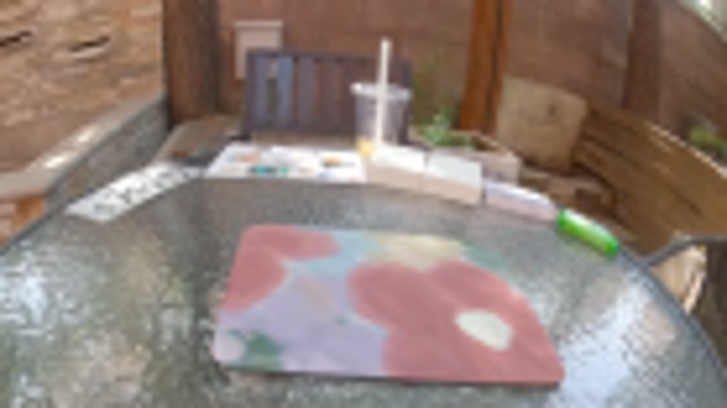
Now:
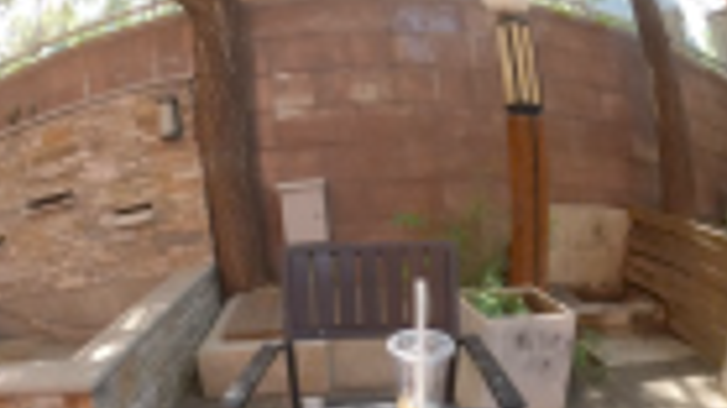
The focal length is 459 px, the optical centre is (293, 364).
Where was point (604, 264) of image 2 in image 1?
[554, 140]
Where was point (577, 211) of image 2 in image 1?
[534, 89]
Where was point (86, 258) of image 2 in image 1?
[36, 94]
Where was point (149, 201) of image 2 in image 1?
[105, 36]
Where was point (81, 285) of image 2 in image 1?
[28, 119]
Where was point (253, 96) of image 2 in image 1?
out of view
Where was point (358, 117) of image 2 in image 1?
out of view
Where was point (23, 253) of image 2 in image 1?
out of view
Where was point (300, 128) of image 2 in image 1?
out of view
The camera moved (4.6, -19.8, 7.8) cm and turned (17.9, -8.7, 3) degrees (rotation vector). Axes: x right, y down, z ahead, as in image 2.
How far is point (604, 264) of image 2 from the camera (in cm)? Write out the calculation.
Match in image 1: (554, 140)
Lens distortion: too large to triangulate
Depth: about 294.7 cm
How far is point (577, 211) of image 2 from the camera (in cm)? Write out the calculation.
Match in image 1: (534, 89)
Lens distortion: too large to triangulate
Depth: about 283.8 cm
